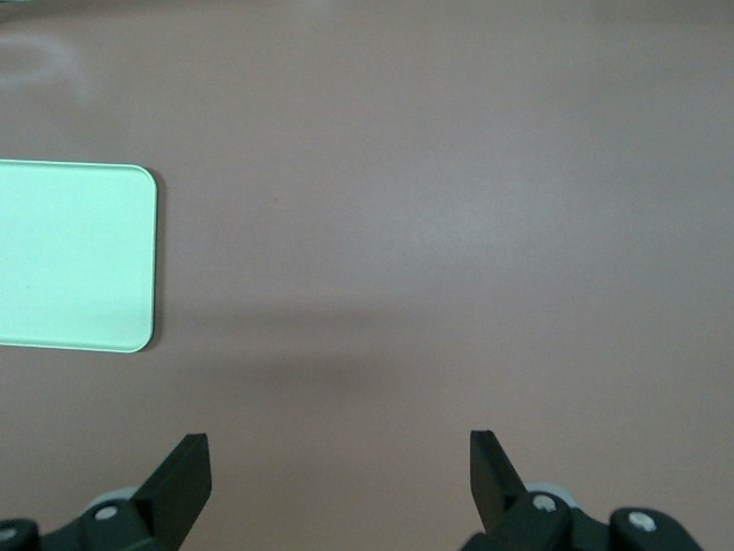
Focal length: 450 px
Depth of the rectangular light-green tray at 69,258 from the viewer?
A. 348 mm
B. 1149 mm
C. 632 mm
D. 192 mm
=> C.
Please give distance of the spot at pixel 398,72 from the rectangular light-green tray at 69,258.
A. 535 mm
B. 1172 mm
=> A.
I want to know how far the spot at pixel 116,421 is from the spot at pixel 548,486.
A. 1128 mm
B. 2041 mm
C. 624 mm
=> C.
Give the depth of the spot at pixel 422,123 relative to the camera.
A. 1317 mm
B. 603 mm
=> B.
I'd like the distance from the camera to the spot at pixel 398,72.
A. 1095 mm
B. 1992 mm
C. 602 mm
D. 331 mm
=> C.
Under 900 mm from the camera, the spot at pixel 116,421?
A. No
B. Yes
=> B.
Please determine how far apart the spot at pixel 508,410 and the spot at pixel 544,136 are.
A. 190 mm
B. 268 mm
C. 377 mm
=> C.
